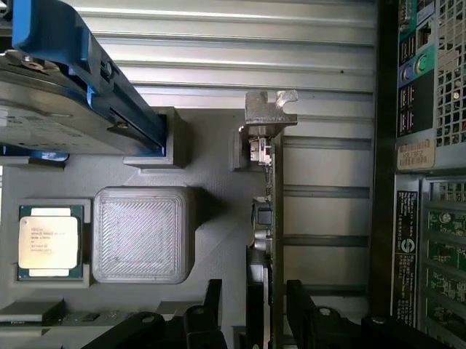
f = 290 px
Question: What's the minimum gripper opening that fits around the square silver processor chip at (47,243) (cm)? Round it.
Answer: 4 centimetres

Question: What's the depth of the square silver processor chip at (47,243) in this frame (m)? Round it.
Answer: 0.20 metres

